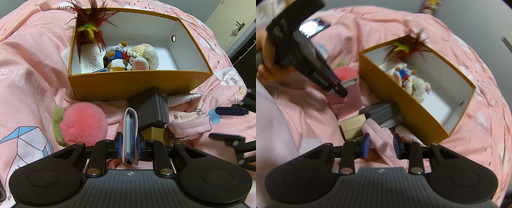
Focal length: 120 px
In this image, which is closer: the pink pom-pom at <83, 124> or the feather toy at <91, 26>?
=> pink pom-pom
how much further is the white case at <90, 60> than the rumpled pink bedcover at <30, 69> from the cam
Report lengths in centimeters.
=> 13.0
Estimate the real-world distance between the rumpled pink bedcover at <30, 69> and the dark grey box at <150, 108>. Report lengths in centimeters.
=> 21.9
